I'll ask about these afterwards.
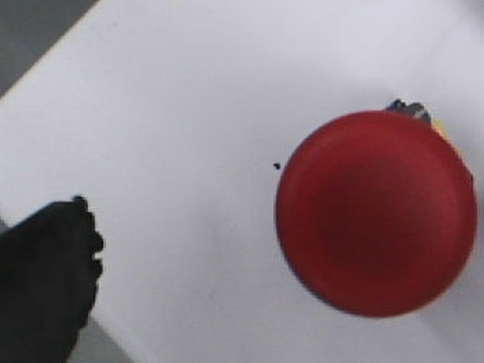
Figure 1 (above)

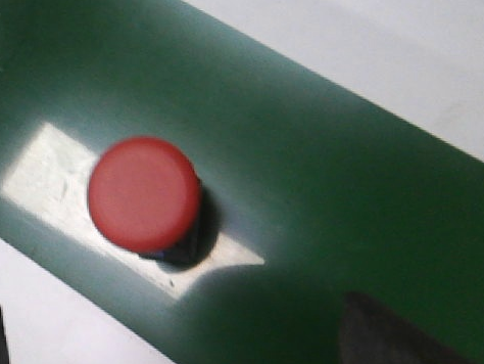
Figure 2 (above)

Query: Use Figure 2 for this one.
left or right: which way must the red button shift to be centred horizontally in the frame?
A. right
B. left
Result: A
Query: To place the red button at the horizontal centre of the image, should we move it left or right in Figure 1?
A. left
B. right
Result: A
